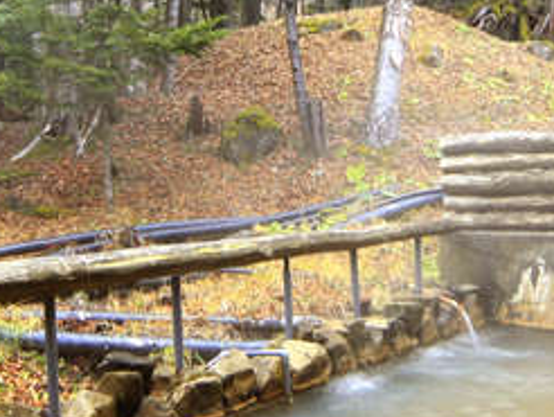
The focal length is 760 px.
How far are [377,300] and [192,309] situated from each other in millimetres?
1506

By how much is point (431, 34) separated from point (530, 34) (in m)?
5.04

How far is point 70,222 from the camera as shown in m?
10.6

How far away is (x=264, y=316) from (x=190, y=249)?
2022 mm

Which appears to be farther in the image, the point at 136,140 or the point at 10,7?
the point at 136,140

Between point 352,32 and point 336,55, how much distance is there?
3.53 feet

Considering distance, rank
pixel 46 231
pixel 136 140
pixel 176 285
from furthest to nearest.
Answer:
1. pixel 136 140
2. pixel 46 231
3. pixel 176 285

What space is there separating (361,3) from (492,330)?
15674 millimetres

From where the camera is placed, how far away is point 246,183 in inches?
452

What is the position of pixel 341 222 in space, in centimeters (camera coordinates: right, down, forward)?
(76, 14, 882)

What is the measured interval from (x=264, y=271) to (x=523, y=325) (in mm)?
2573

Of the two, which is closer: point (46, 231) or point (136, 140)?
point (46, 231)

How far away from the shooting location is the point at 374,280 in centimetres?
732

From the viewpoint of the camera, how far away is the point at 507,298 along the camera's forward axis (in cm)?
632

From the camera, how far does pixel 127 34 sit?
31.7 feet

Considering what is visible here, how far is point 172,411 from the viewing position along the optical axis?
12.9 ft

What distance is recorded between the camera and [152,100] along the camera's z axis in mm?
14680

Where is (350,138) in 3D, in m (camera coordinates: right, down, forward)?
(1.22, -1.15, 12.39)

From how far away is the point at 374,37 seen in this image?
15.8 m

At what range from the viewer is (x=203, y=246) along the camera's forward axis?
416cm

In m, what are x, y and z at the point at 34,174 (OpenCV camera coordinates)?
(-3.60, -0.56, 12.30)

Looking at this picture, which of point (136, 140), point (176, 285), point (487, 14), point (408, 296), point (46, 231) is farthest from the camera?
point (487, 14)
